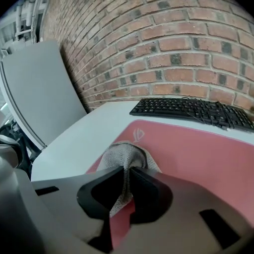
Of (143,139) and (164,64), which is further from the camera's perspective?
(164,64)

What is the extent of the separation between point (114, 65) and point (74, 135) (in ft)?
1.282

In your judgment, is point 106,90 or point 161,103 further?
point 106,90

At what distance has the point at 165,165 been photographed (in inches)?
4.26

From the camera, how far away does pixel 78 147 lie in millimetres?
204

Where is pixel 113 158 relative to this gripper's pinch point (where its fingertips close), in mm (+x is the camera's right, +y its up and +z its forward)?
(-16, 5, 11)

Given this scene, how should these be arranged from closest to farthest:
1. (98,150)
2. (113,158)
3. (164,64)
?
(113,158)
(98,150)
(164,64)

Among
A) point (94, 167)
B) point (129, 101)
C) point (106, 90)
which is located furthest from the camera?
point (106, 90)

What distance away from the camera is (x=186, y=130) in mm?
150

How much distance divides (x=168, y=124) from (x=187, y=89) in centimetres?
19.2

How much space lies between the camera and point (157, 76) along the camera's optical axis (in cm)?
26.5

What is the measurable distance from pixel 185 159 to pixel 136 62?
38.1 cm

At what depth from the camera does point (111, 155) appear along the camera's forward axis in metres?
0.119

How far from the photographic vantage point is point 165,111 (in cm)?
20.3

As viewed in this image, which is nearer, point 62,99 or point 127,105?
point 127,105

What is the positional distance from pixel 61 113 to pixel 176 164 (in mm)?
782

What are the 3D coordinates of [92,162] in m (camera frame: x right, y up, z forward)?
(-0.078, -0.080, 0.151)

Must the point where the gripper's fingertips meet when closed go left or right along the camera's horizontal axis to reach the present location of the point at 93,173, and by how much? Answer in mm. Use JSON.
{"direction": "left", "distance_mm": 33}

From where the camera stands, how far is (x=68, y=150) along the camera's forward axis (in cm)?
20.6

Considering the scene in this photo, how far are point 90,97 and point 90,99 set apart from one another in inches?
0.84

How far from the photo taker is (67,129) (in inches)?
13.77

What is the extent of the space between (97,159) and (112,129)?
10.3cm

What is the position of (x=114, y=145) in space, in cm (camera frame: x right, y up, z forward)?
(-2.2, -3.3, 12.6)

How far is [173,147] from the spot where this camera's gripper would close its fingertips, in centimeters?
10.1

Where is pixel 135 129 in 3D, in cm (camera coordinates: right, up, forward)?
(2.4, -0.6, 20.3)

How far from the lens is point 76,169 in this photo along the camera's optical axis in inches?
5.63

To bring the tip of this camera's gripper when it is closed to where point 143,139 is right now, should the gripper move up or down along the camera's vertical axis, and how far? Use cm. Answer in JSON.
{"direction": "up", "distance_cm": 2.8}
